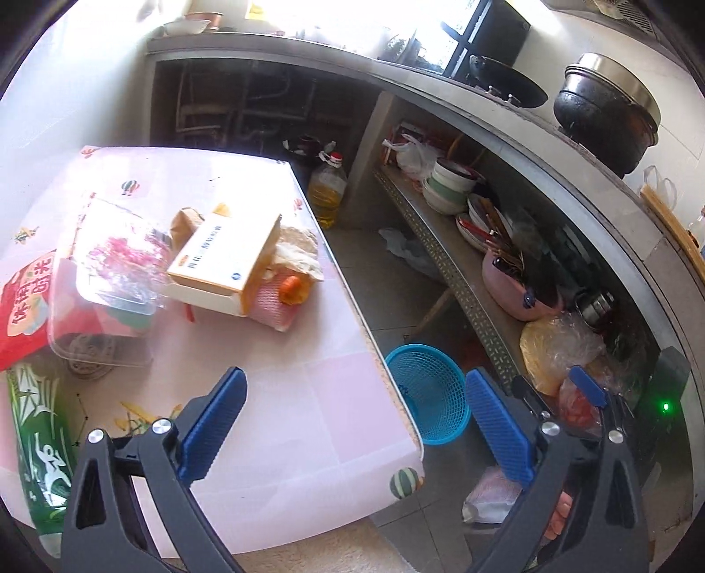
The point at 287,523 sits 14.1 centimetres from the camera.
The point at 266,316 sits 23.1 centimetres from the camera.
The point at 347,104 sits 116.7 centimetres from the camera.
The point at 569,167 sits 28.3 centimetres from the camera.
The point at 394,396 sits 24.3 centimetres from the camera.
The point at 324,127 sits 124.4 centimetres from the camera.
